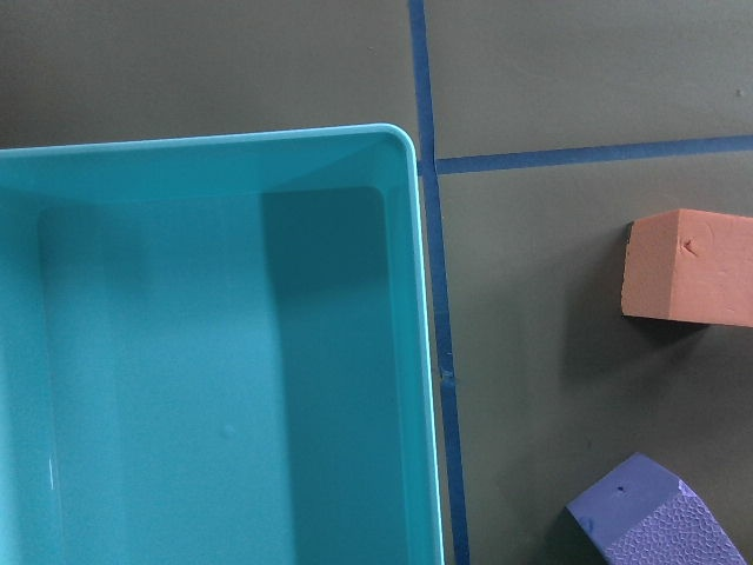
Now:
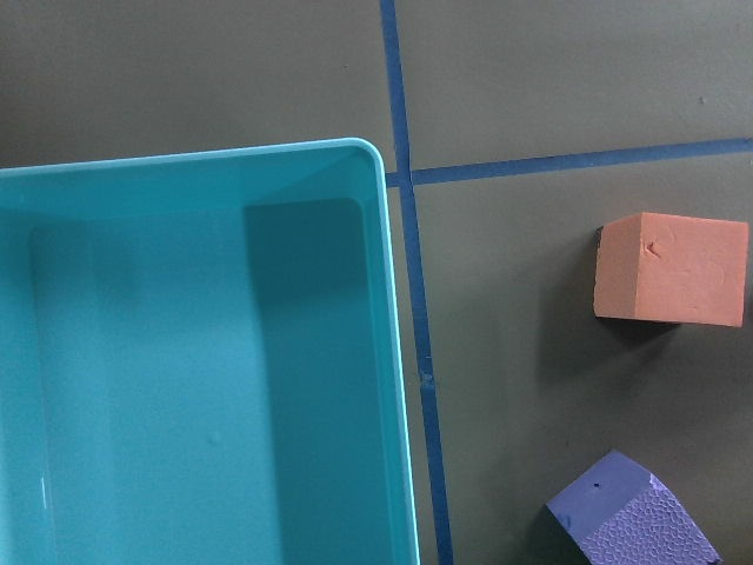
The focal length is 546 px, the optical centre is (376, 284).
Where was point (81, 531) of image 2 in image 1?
[88, 524]
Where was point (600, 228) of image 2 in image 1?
[630, 224]
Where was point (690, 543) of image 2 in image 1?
[718, 551]
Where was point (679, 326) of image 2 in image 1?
[708, 327]
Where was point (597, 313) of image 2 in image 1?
[624, 312]
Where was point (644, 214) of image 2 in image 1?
[681, 211]
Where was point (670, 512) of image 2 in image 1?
[698, 519]
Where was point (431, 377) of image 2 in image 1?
[451, 374]
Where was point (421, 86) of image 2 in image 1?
[448, 71]
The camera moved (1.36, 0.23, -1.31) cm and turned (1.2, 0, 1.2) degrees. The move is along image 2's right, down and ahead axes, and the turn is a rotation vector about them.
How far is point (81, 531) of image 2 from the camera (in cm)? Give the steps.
Match in image 1: (88, 524)
Lens distortion: small
Corrected for the turn = (88, 524) rotated by (-1.2, 0, -1.2) degrees = (90, 544)
Shift in y = 544 − 531 = 13 px
Pixels from centre = 544 − 284 = 260 px
Depth = (focal length × move down − pixels from centre × move ahead) ÷ shift = (546 × 0.23 − 260 × (-1.31)) ÷ 13 = (125.58 − (-340.6)) ÷ 13 = 466.18 ÷ 13 = 35.9 cm
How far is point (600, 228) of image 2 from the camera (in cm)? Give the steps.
Match in image 1: (630, 224)
Lens distortion: small
Corrected for the turn = (630, 224) rotated by (-1.2, 0, -1.2) degrees = (628, 230)
Shift in x = 628 − 600 = 28 px
Pixels from centre = 628 − 376 = 252 px
Depth = (focal length × move right − pixels from centre × move ahead) ÷ shift = (546 × 1.36 − 252 × (-1.31)) ÷ 28 = (742.56 − (-330.12)) ÷ 28 = 1072.68 ÷ 28 = 38.3 cm
